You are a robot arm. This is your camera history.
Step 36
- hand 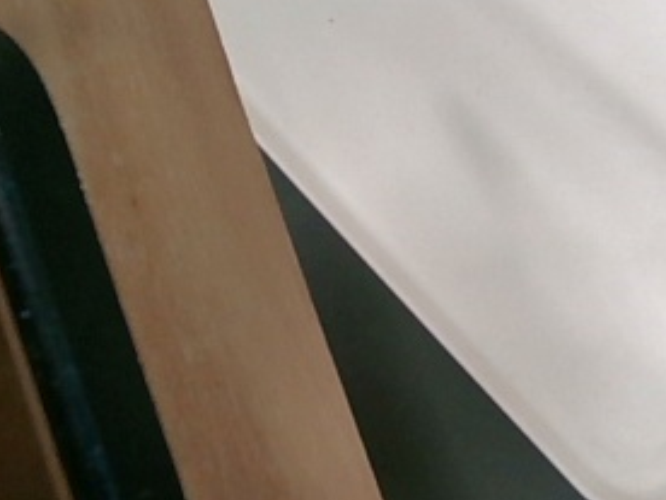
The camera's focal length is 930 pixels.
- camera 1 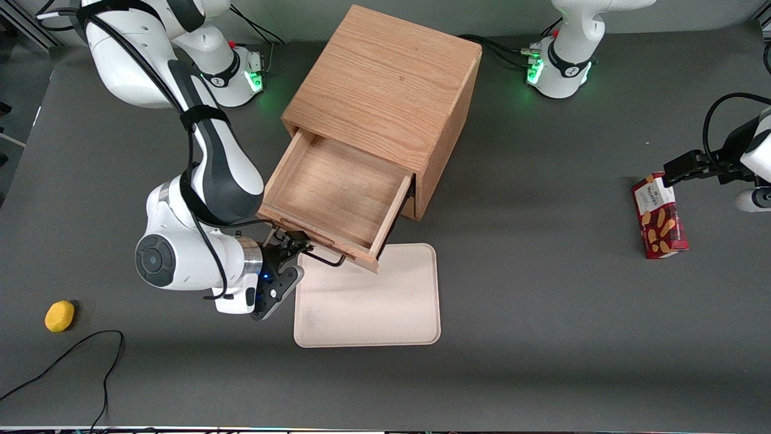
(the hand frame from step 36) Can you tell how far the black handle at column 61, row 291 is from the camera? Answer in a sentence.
The black handle at column 61, row 291 is at a depth of 0.124 m.
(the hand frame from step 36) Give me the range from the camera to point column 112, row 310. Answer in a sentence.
Point column 112, row 310 has a depth from the camera of 0.129 m.
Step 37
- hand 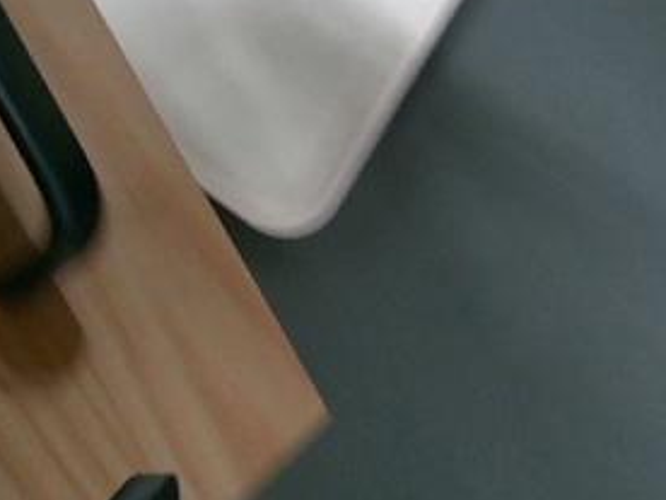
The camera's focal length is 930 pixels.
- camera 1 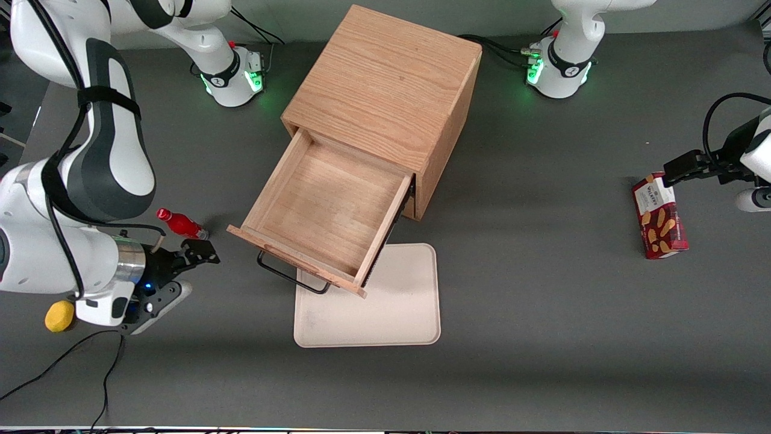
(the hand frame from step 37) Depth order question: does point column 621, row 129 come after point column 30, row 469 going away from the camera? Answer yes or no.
Yes
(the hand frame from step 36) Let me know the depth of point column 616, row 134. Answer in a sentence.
The camera sees point column 616, row 134 at a depth of 0.344 m.
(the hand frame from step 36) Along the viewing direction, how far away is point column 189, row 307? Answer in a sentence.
From where the picture was taken, point column 189, row 307 is about 0.194 m away.
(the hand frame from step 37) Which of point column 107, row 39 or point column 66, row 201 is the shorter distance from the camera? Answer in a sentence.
Comparing how far point column 107, row 39 and point column 66, row 201 are from the camera, the nearer is point column 66, row 201.
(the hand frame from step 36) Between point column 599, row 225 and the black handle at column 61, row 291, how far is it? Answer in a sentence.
The vector from the black handle at column 61, row 291 to point column 599, row 225 has a length of 0.268 m.
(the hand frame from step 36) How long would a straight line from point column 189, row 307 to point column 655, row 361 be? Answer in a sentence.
The segment joining point column 189, row 307 and point column 655, row 361 has a length of 0.221 m.
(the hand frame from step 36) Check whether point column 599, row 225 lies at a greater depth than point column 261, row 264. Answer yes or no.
Yes
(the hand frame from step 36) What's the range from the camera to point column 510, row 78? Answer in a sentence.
Point column 510, row 78 has a depth from the camera of 0.363 m.
